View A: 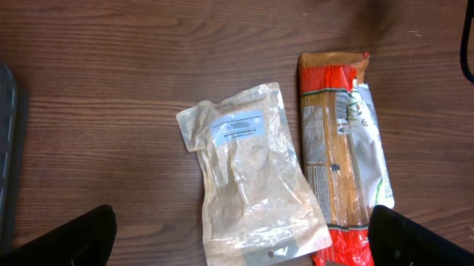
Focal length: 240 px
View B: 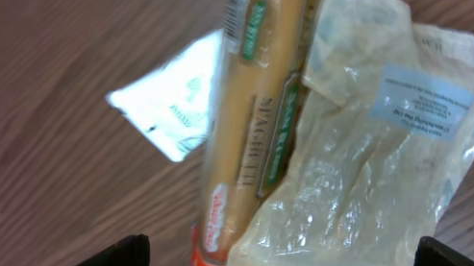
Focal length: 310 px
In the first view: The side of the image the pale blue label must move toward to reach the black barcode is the right.
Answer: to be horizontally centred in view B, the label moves left.
